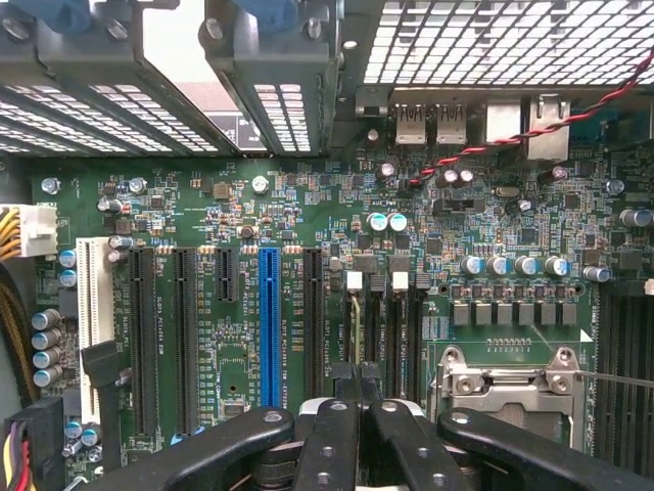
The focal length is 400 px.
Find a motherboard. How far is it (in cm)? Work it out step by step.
Position in the image: (239, 276)
Opposite edges: (54, 319), (597, 291)
Span in the image = sqrt((597 - 54)**2 + (319 - 291)**2) = 544 px
True span ~ 26.5 cm
Distance = focal length * true span / span in the image = 400 * 26.5 / 544 = 19.5 cm
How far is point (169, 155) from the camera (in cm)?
18.8
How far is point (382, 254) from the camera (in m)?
0.194
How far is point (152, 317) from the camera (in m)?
0.190
